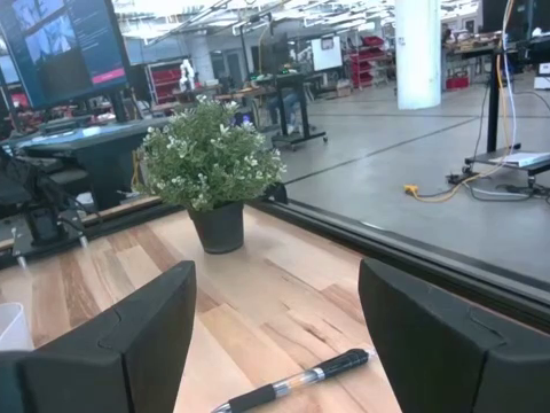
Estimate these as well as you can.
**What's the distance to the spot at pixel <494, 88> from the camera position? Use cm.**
approximately 314.5 cm

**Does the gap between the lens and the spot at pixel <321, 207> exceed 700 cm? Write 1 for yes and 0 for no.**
0

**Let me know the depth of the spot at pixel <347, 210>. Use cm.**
approximately 289.7 cm

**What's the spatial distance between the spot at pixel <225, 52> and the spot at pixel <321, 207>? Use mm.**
approximately 2795 mm

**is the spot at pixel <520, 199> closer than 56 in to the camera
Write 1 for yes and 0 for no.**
0

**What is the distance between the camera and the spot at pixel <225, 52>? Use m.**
approximately 4.713 m

